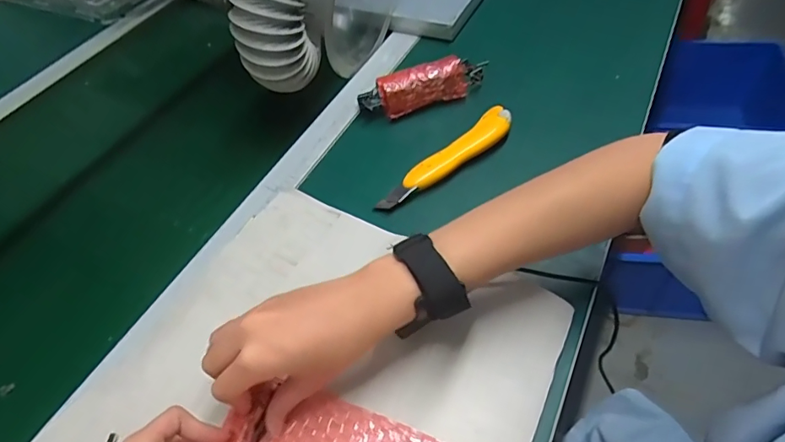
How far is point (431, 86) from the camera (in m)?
0.546
